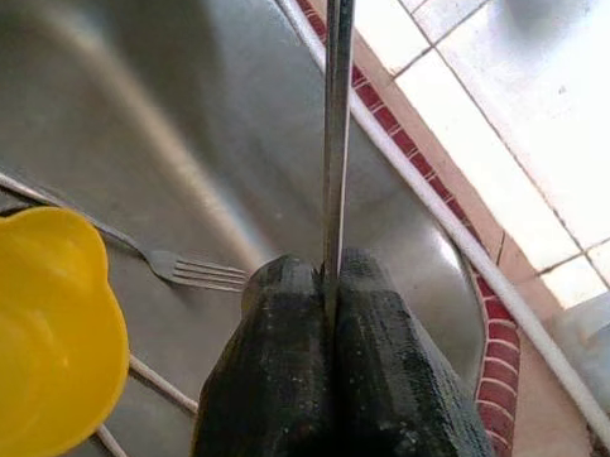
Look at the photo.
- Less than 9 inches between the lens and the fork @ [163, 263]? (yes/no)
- No.
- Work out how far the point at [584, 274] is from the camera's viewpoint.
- 15.8 inches.
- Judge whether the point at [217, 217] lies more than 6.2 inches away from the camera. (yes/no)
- Yes.
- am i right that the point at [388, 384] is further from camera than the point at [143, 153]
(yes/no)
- No.
